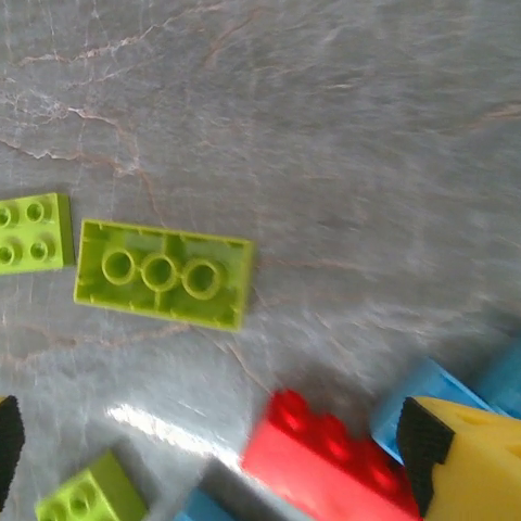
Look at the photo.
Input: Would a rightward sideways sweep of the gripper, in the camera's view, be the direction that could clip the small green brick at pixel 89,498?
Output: No.
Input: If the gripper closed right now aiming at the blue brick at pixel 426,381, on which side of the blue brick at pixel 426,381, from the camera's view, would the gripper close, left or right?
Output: Left.
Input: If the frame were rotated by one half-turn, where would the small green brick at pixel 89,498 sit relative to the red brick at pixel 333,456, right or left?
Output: Right.
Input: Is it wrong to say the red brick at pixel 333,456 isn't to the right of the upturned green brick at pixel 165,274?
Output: Yes.
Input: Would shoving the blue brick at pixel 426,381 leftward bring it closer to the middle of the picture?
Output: Yes.
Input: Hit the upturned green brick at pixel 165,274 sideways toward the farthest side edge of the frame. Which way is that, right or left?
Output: Right.
